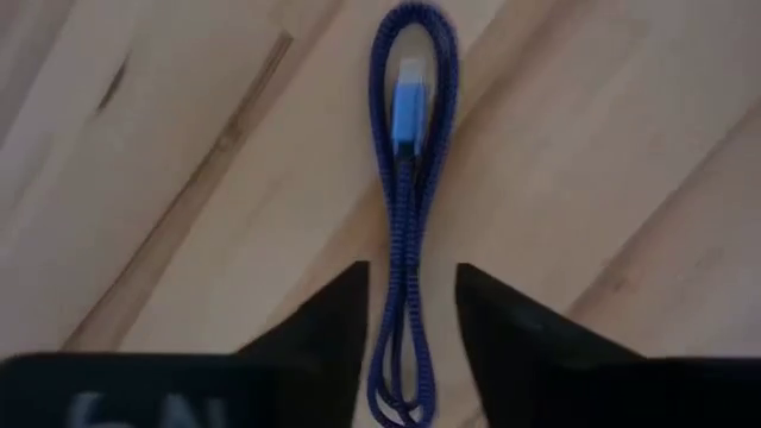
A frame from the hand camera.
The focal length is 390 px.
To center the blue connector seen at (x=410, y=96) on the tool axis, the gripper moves 0.2 cm to the left and 5.0 cm up.
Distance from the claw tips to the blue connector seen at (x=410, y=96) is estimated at 5.8 cm.
